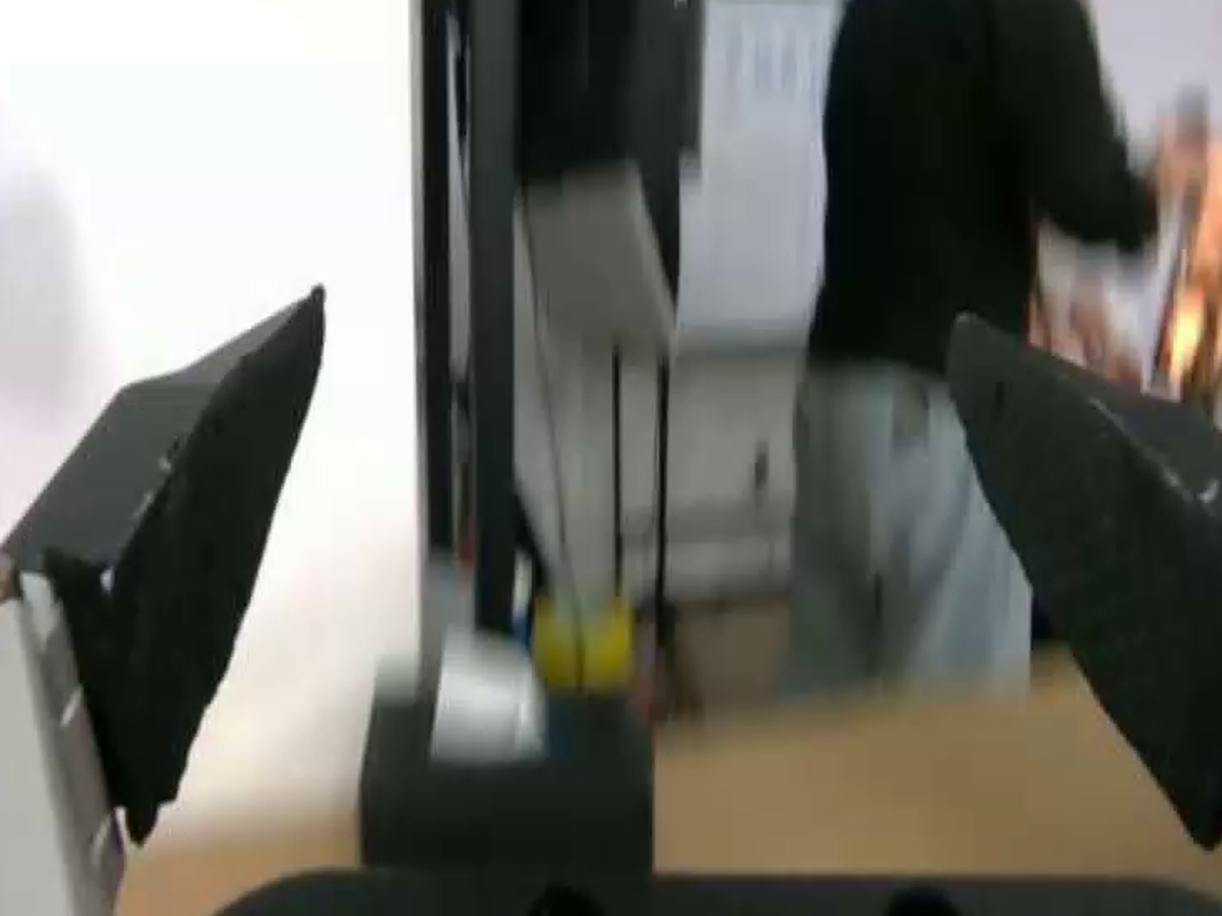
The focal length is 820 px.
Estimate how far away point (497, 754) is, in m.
0.571
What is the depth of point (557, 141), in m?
0.744
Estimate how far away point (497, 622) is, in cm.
79.0
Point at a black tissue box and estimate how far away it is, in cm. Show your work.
Position in the image: (569, 808)
Edge pixels: (362, 777), (651, 787)
Apparent size = √((651 - 362)² + (787 - 777)²) = 289 px
Physical size ≈ 19.5 cm
Distance from the camera = focal length × physical size / apparent size = 820 × 19.5 / 289 = 55.3 cm
